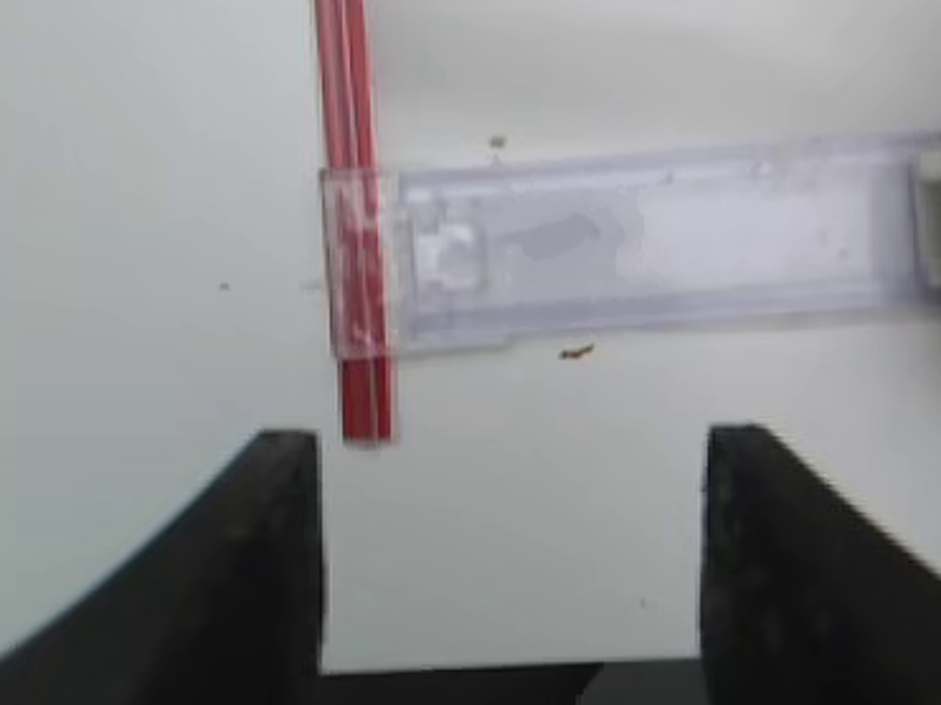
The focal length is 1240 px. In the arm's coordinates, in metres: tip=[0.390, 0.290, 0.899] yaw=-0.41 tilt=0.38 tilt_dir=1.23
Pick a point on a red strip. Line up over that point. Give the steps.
Red strip: pixel (358, 384)
Where the gripper would land: (525, 366)
Error right in the image ≈ -0.035 m
Error up in the image ≈ -0.003 m
Image right, in the arm's axes = (cos(yaw), sin(yaw)) = (cos(-0.41), sin(-0.41)) = (0.917, -0.399)
Image up, in the arm's axes = (-sin(yaw), cos(yaw)) = (0.399, 0.917)
Move = error right * image right + error up * image up = -0.035 * (0.917, -0.399) + (-0.003) * (0.399, 0.917) = (-0.033, 0.011) m
New position = tip + move = (0.390, 0.290) + (-0.033, 0.011) = (0.357, 0.301) m
Length of the move = sqrt((-0.033)^2 + 0.011^2) = 0.035 m
Lined up before moving (within 0.02 m)? 0.035 >= 0.02, so no
